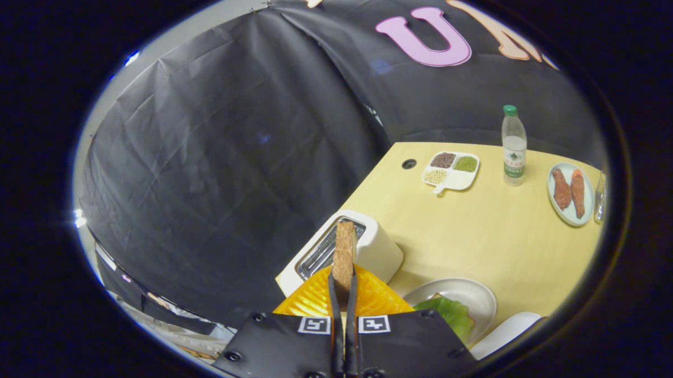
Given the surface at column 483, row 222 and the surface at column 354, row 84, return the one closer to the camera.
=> the surface at column 483, row 222
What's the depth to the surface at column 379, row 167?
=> 692 mm
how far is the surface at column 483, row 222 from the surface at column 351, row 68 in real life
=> 805 mm
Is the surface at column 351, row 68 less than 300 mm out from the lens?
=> no
